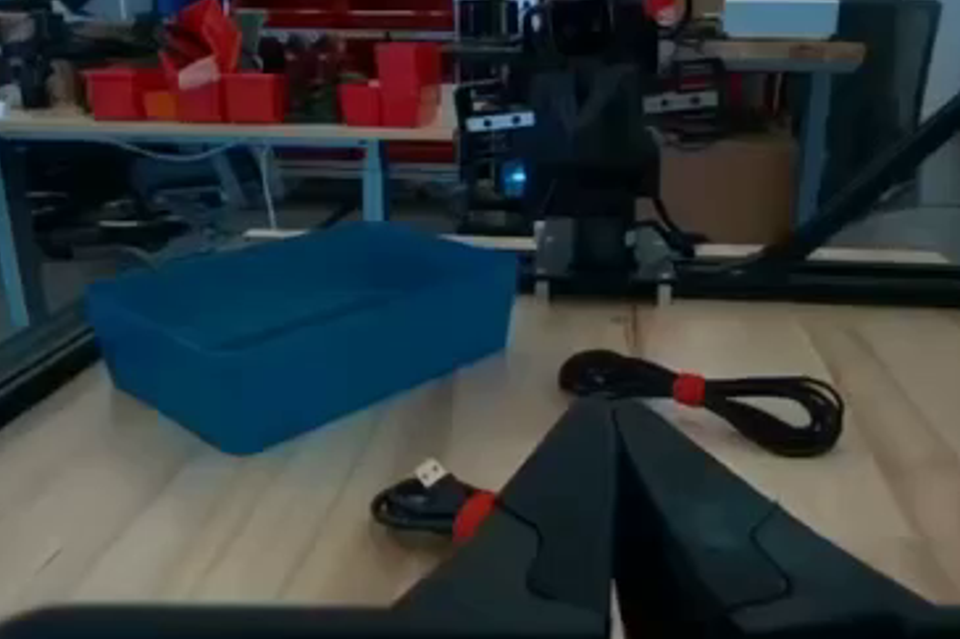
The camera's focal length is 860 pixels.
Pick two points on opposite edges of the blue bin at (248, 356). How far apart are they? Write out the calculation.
Actual size ≈ 27.7 cm
Edges: (115, 382), (514, 282)
Apparent size = √((514 − 115)² + (382 − 282)²) = 411 px
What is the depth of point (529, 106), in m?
0.590
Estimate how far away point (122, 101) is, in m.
2.350
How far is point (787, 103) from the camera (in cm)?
268.6
